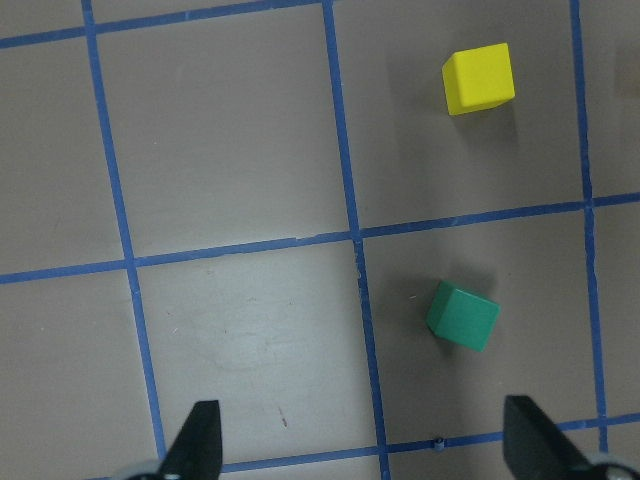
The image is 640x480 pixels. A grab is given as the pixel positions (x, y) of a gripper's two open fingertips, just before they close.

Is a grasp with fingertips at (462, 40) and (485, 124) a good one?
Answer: Yes

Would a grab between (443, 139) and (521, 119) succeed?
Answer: No

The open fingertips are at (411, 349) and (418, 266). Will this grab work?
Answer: No

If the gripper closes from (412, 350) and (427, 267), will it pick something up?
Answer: No

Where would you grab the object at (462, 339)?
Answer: [[449, 344], [467, 278]]

